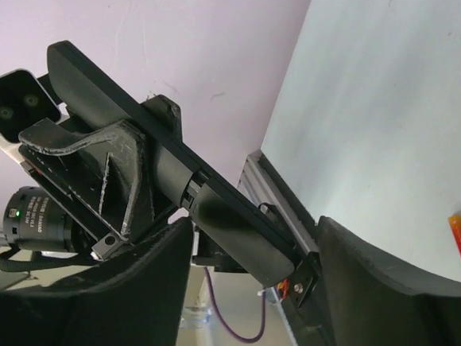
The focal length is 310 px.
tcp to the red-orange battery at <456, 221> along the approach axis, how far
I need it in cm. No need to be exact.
6 cm.

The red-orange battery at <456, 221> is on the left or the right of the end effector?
Right.

